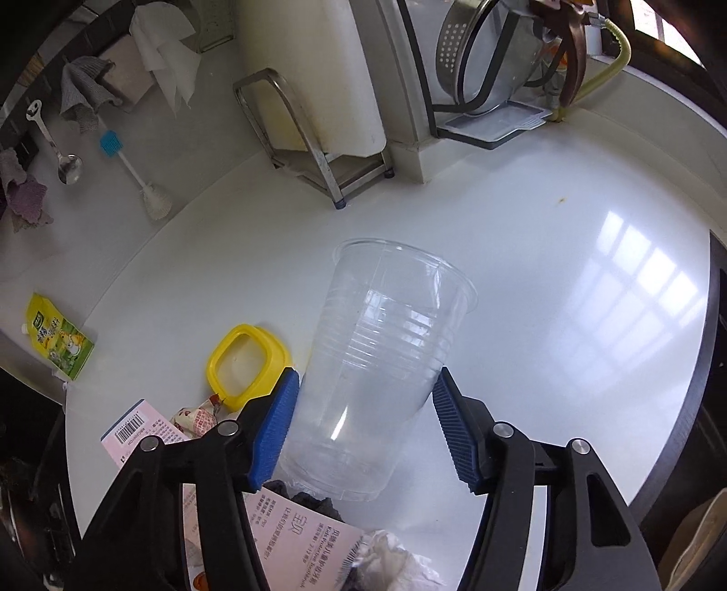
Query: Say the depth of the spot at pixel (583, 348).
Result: 14.5 centimetres
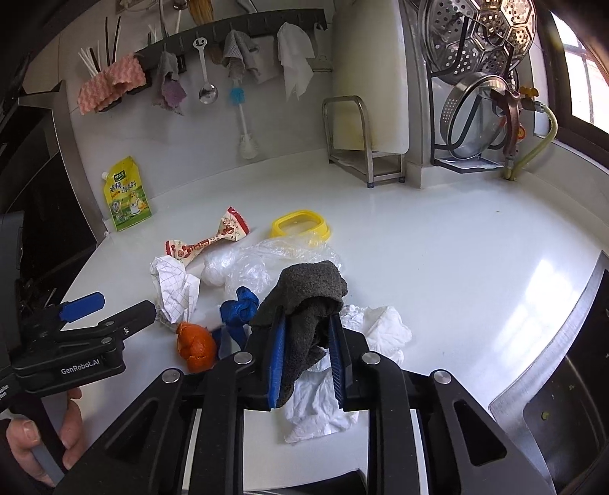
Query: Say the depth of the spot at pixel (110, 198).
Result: 44.4 centimetres
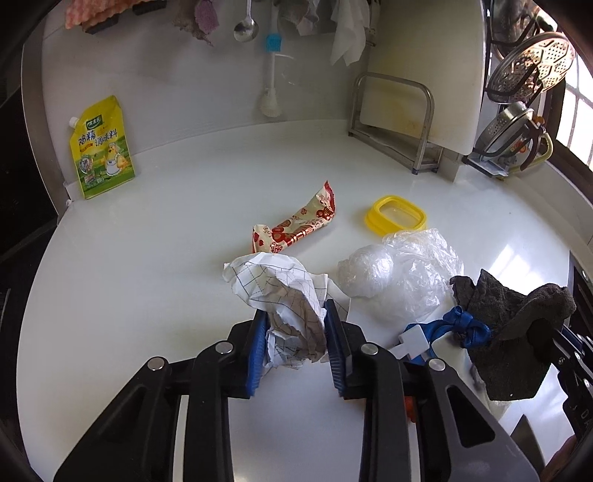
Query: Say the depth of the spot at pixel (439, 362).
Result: 6.3 centimetres
